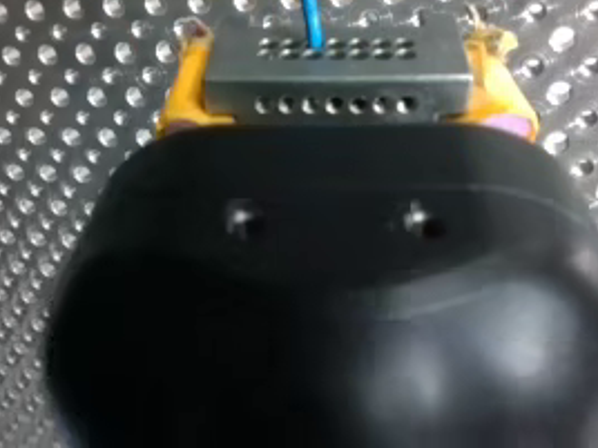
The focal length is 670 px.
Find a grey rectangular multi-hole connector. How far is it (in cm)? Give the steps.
Pixel: (387, 74)
Edges: (208, 73), (469, 69)
Size in the image = √((469 - 208)² + (73 - 69)²) = 261 px
Real size ≈ 4.8 cm
Depth = focal length · real size / size in the image = 670 · 4.8 / 261 = 12.3 cm
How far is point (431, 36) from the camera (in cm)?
13.1
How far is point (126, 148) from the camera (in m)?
0.320
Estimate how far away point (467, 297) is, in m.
0.063
